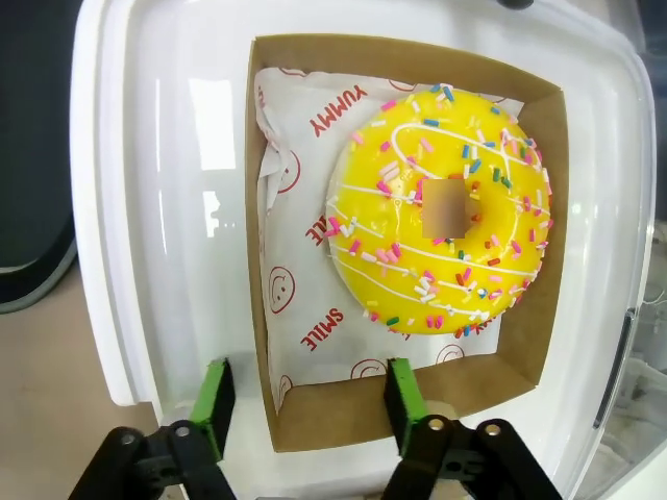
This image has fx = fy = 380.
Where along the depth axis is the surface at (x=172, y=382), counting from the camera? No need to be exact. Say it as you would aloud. fourteen centimetres
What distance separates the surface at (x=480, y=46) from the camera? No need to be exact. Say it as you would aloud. fifteen centimetres
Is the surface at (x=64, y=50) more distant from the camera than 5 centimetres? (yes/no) yes
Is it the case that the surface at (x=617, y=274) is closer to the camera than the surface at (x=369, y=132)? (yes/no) no
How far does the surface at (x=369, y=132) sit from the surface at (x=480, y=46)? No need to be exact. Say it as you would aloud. nine centimetres
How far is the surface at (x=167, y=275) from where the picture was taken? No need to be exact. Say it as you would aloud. thirteen centimetres
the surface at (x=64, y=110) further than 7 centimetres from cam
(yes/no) yes
